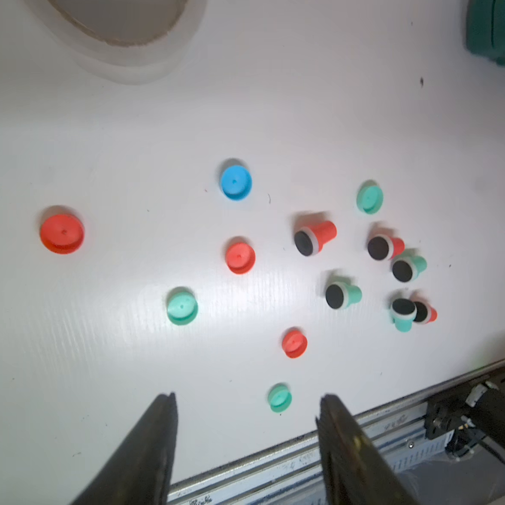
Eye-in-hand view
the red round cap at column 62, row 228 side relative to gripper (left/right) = left
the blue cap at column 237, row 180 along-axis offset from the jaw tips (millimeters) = 170
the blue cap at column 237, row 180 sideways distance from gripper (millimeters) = left by 10
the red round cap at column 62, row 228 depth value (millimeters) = 200
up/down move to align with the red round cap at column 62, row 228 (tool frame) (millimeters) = up by 8
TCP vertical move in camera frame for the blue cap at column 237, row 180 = up
